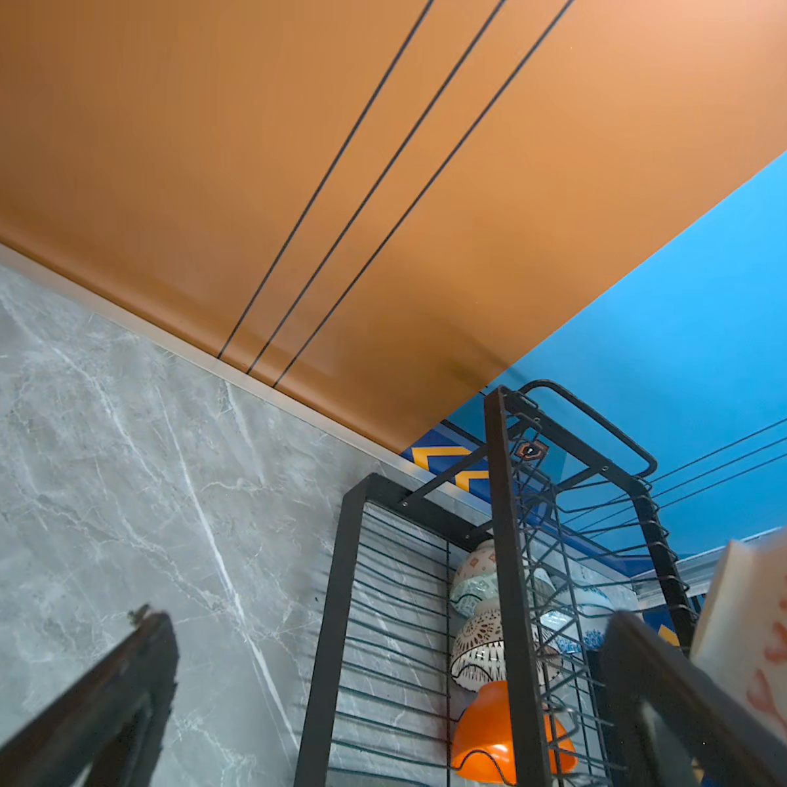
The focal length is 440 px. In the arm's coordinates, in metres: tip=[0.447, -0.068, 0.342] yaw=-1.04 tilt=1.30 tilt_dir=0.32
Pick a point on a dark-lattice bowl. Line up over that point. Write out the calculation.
Dark-lattice bowl: pixel (479, 648)
Spot straight below the gripper: (76, 772)
Gap right in the picture ≈ 0.300 m
Gap up in the picture ≈ 0.095 m
Picture right, in the arm's axes = (cos(yaw), sin(yaw)) = (cos(-1.04), sin(-1.04)) = (0.506, -0.862)
Picture up, in the arm's axes = (-sin(yaw), cos(yaw)) = (0.862, 0.506)
Move = gap right * picture right + gap up * picture up = 0.300 * (0.506, -0.862) + 0.095 * (0.862, 0.506) = (0.234, -0.211) m
New position = tip + move = (0.447, -0.068) + (0.234, -0.211) = (0.681, -0.279) m
Distance to move = sqrt(0.234^2 + (-0.211)^2) = 0.315 m
Lined up before moving (within 0.02 m)? 0.315 >= 0.02, so no
